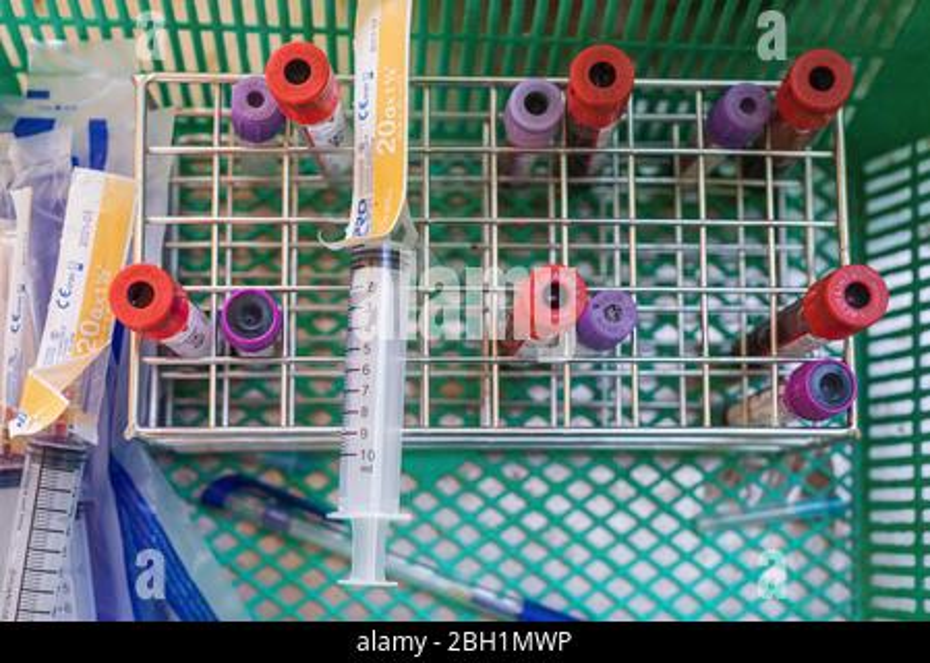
the purple capped blood tube near (800, 396) broader than 3 centimetres
Options: Yes | No
Answer: No
how big is the wire rack grid near (496, 228) lengthwise
Options: 11 centimetres | 23 centimetres | 6 centimetres
Answer: 23 centimetres
What's the end-to-end length of the syringe near (371, 407)?
Options: 39 centimetres | 19 centimetres | 79 centimetres | 9 centimetres
Answer: 9 centimetres
Would you mind estimating how wide the red rubber stopper near (303, 83) is? Roughly is fine.
Answer: 2 centimetres
